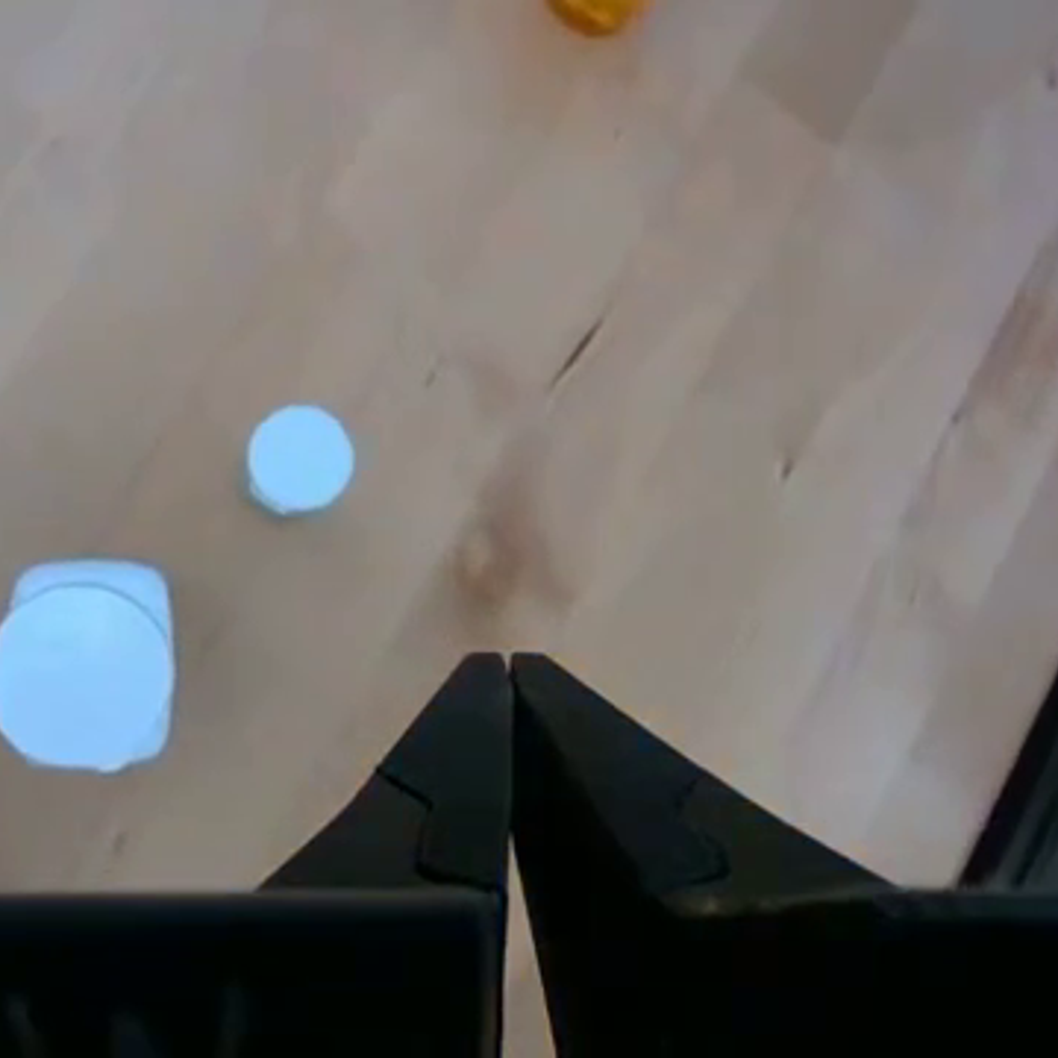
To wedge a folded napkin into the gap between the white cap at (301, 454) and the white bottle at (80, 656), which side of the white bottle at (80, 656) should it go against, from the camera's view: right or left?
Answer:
right
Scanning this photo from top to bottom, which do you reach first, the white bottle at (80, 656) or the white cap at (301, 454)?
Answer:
the white cap
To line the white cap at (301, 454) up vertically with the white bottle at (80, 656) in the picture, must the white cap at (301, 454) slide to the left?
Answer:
yes
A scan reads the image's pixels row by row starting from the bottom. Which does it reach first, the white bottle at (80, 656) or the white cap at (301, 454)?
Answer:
the white bottle
